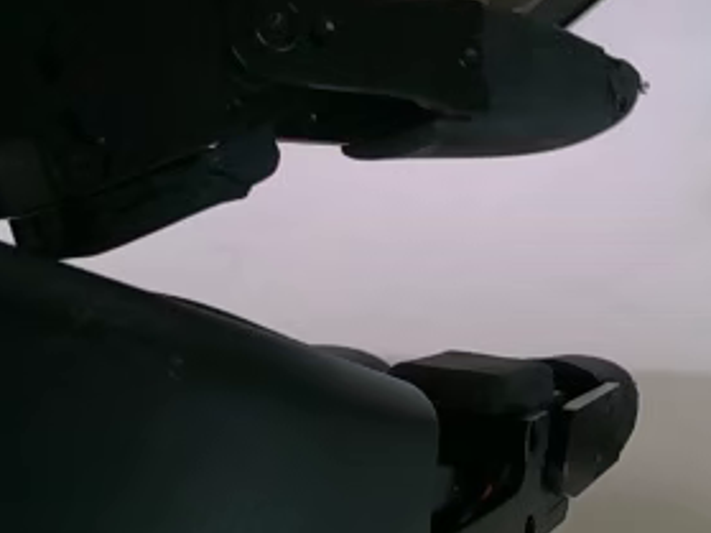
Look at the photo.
Q1. What's the distance from my viewpoint to the surface at (429, 279) in inches?
A1. 21.5 inches

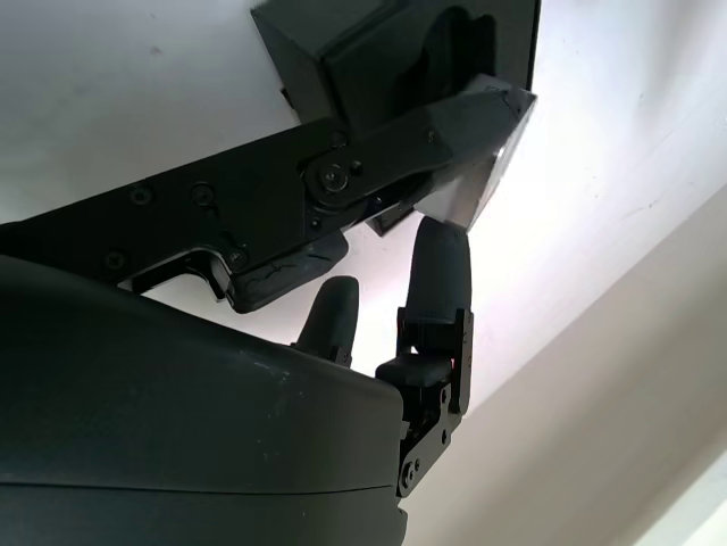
Q2. What's the distance from my viewpoint to the surface at (646, 247) in inches?
A2. 24.0 inches

